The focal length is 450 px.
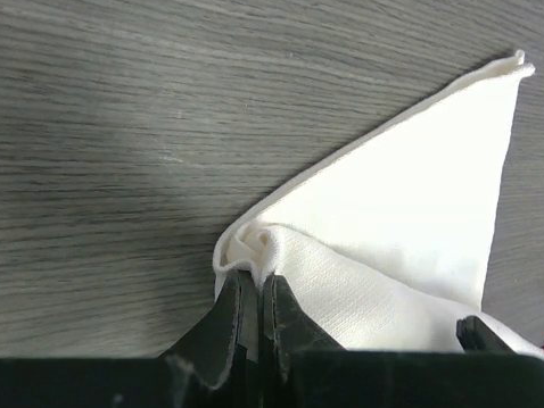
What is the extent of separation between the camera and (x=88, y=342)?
13.6 cm

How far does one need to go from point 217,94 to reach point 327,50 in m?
0.040

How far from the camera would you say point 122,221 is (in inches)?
4.95

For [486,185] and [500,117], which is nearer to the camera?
[500,117]

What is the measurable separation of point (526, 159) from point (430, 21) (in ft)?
0.432

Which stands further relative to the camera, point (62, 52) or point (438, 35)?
point (438, 35)

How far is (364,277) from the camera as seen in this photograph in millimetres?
190

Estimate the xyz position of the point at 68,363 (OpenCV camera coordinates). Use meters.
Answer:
(-0.015, 0.012, 0.033)

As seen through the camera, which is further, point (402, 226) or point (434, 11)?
point (402, 226)

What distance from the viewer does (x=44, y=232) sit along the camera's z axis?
11.4cm

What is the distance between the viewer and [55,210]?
0.114 meters

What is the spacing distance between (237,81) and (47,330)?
0.090 metres

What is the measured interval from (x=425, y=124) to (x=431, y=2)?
0.149ft

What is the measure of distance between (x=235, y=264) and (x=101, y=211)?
47 millimetres

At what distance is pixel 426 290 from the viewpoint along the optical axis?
9.48 inches

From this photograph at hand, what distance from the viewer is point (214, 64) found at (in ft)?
0.401

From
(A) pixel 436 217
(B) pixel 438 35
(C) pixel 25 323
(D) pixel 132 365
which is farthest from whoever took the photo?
(A) pixel 436 217

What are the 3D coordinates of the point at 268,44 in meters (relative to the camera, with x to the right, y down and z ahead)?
(-0.001, -0.045, 0.129)

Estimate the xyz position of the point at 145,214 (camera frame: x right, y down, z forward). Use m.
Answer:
(-0.037, 0.003, 0.129)

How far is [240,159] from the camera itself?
0.461ft

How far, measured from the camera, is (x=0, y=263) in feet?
0.364

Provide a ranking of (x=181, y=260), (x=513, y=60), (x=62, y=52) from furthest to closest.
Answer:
(x=513, y=60) > (x=181, y=260) > (x=62, y=52)

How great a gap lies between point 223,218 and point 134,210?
0.101 ft
